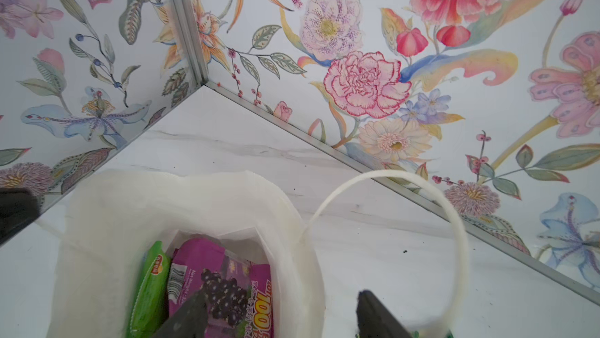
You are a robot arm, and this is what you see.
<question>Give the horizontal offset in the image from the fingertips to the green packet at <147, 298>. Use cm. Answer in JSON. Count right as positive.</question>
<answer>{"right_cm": -14.5}</answer>
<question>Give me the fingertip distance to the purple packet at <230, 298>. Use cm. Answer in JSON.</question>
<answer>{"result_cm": 23.1}</answer>
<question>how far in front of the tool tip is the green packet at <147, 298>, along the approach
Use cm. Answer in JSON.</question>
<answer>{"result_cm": 10.2}</answer>
